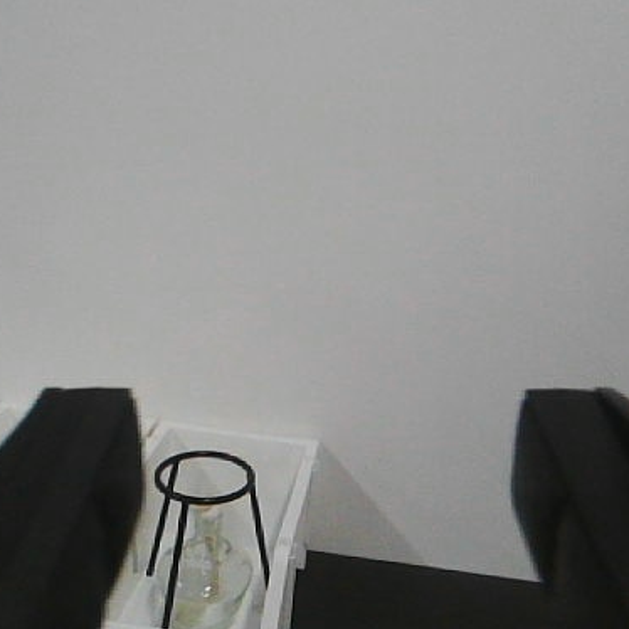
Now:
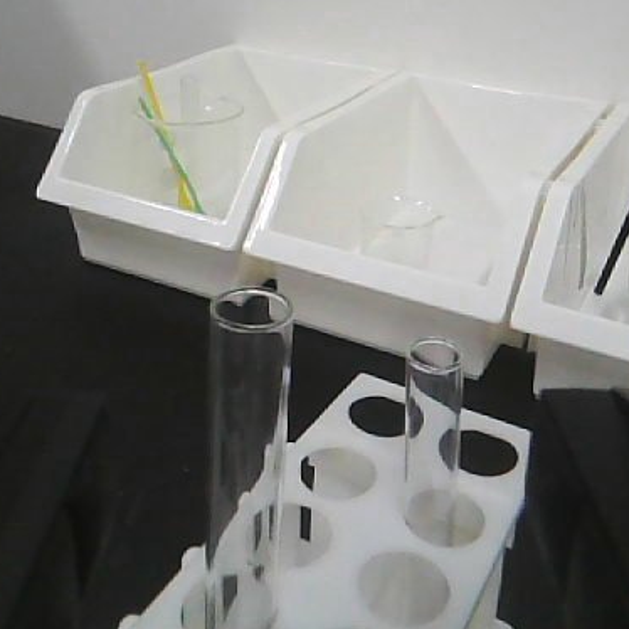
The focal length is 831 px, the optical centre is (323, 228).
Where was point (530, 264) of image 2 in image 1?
hidden
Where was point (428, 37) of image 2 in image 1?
[18, 376]
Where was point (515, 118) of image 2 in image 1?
hidden
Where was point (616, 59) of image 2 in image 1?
[157, 387]
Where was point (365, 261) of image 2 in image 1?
out of view
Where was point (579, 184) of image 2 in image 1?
hidden
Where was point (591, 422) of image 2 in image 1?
on the gripper
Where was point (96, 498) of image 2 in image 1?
on the gripper
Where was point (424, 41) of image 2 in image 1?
[16, 378]
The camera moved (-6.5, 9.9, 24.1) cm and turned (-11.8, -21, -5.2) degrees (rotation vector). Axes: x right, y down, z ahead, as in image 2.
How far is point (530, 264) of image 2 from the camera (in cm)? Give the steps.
In image 1: hidden, so can't triangulate
Depth by eye ≈ 42.5 cm
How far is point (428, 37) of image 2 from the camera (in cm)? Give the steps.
In image 1: (18, 376)
Lens distortion: small
Corrected for the turn = (18, 376) rotated by (11.8, 21, 5.2) degrees = (334, 185)
Parallax in y = 185 − 37 = 148 px
Pixels from centre = 185 − 228 = -43 px
Depth = (focal length × move down − pixels from centre × move ahead) / parallax = (831 × 9.9 − (-43) × 24.1) / 148 = (8226.9 − (-1036.3)) / 148 = 9263.2 / 148 = 62.6 cm
